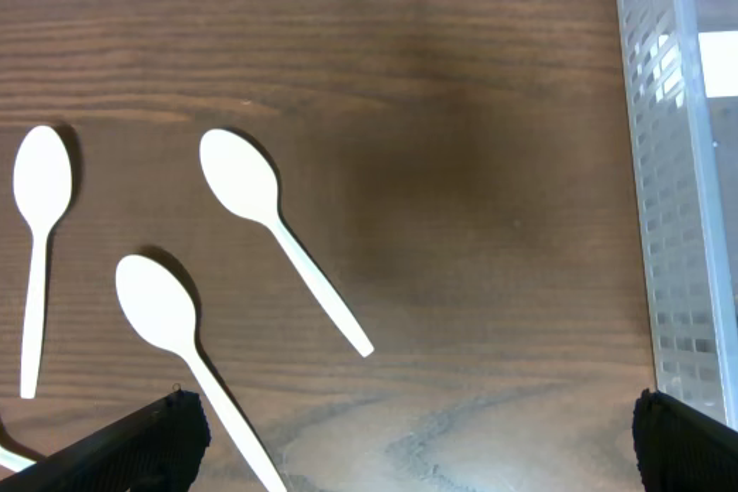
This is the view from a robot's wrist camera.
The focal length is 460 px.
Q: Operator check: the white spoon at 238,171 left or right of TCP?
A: left
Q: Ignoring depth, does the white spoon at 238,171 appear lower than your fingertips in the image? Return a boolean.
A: false
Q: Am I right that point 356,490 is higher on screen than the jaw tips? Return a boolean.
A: false
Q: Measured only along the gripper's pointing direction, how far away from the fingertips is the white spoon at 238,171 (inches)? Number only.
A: 8.5
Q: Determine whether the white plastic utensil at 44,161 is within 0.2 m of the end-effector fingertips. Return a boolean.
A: false
